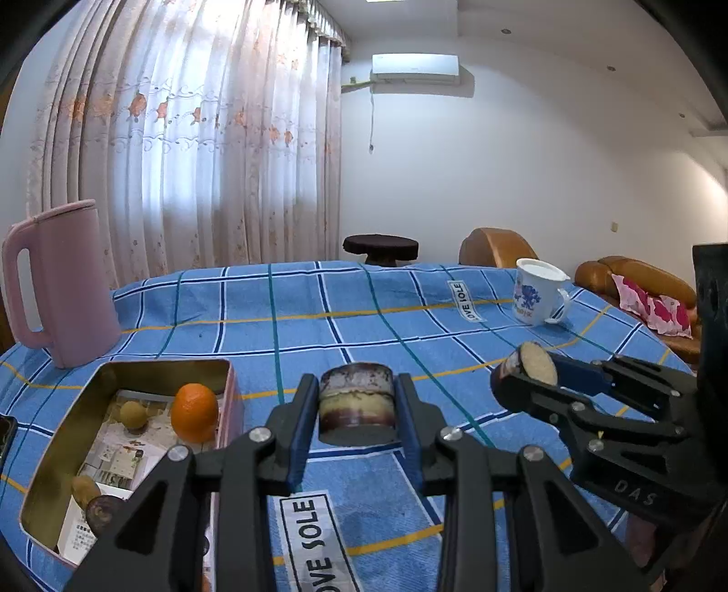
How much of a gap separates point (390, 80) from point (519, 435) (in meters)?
2.87

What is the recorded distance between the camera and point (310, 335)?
1.171 feet

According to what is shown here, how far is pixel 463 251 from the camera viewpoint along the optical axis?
1.96 m

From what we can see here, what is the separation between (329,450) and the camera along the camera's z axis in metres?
0.19

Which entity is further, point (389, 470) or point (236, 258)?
point (236, 258)

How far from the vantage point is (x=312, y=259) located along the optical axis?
7.227 ft

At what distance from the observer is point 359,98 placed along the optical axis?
2101mm

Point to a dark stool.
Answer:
(380,245)

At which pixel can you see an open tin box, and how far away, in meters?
(159, 363), 0.204 meters

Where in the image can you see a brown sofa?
[637, 273]

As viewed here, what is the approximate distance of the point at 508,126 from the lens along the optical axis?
184.7 centimetres

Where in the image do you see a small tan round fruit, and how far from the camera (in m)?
[133, 413], 0.171 m

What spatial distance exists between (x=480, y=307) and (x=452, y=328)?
105 millimetres

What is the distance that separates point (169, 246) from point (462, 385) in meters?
1.25

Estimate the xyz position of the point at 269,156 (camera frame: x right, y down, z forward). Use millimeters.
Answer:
(-525, -941, 1445)

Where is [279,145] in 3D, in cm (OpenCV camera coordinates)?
(-49.4, -107.0, 151.2)

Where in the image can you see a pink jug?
[68, 282]

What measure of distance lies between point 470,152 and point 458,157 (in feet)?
0.41

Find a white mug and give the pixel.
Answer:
(537, 291)

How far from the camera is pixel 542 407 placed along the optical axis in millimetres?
104

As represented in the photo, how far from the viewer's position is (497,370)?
0.468ft

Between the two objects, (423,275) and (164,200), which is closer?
(423,275)

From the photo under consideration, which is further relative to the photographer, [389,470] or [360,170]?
[360,170]
